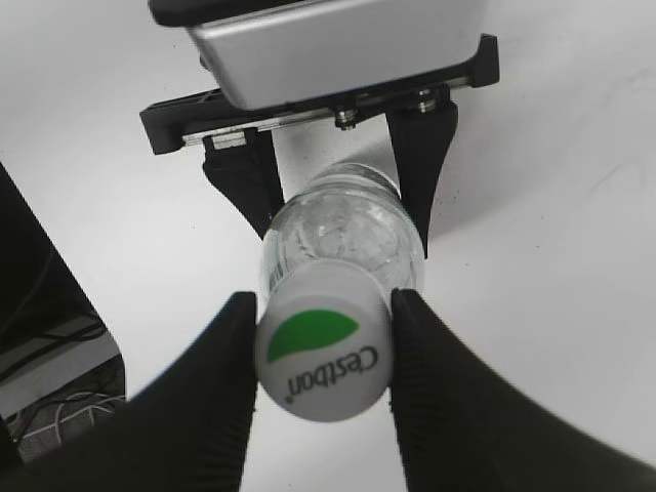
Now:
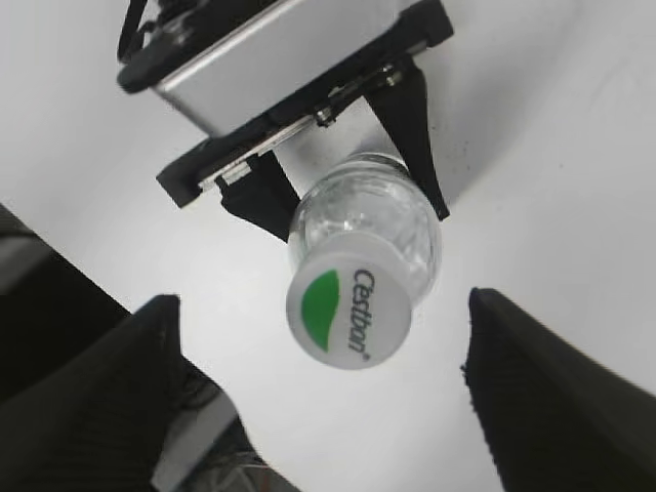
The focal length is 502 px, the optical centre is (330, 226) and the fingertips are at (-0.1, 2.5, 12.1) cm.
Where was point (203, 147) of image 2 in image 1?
[204, 100]
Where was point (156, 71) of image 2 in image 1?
[198, 11]
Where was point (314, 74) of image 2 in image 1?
[363, 83]
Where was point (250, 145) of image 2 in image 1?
[256, 118]
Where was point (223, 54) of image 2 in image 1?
[280, 24]
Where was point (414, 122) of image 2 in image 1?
[430, 157]
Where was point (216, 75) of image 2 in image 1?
[264, 42]
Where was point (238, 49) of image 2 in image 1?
[297, 24]
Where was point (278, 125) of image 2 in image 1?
[294, 111]
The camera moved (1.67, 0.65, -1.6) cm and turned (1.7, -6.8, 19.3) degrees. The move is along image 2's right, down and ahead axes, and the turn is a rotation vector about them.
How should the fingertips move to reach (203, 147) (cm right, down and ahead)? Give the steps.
In image 1: (204, 100)
Lens distortion: small
Corrected for the turn = (204, 100) rotated by (-1.7, 6.8, -19.3) degrees = (235, 156)
Shift in x = 235 − 203 = 32 px
Pixels from centre = 235 − 330 = -95 px
Depth = (focal length × move right − pixels from centre × move ahead) / shift = (502 × 1.67 − (-95) × (-1.6)) / 32 = (838.34 − 152) / 32 = 686.34 / 32 = 21.4 cm
Right of the camera = (x − centre x) × depth / focal length = (203 − 330) × 21.4 / 502 = -5.4 cm
Down from the camera = (y − centre y) × depth / focal length = (147 − 226) × 21.4 / 502 = -3.4 cm
From the fingertips = (right, down, depth) − fingertips = (-5.4, -3.4, 21.4) − (-0.1, 2.5, 12.1) = (-5.3, -5.9, 9.3) cm
Between the fingers? no
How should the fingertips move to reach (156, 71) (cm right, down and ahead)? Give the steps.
In image 1: (198, 11)
Lens distortion: small
Corrected for the turn = (198, 11) rotated by (-1.7, 6.8, -19.3) degrees = (202, 78)
Shift in x = 202 − 156 = 46 px
Pixels from centre = 202 − 330 = -128 px
Depth = (focal length × move right − pixels from centre × move ahead) / shift = (502 × 1.67 − (-128) × (-1.6)) / 46 = (838.34 − 204.8) / 46 = 633.54 / 46 = 13.8 cm
Right of the camera = (x − centre x) × depth / focal length = (156 − 330) × 13.8 / 502 = -4.8 cm
Down from the camera = (y − centre y) × depth / focal length = (71 − 226) × 13.8 / 502 = -4.3 cm
From the fingertips = (right, down, depth) − fingertips = (-4.8, -4.3, 13.8) − (-0.1, 2.5, 12.1) = (-4.7, -6.8, 1.7) cm
Between the fingers? no
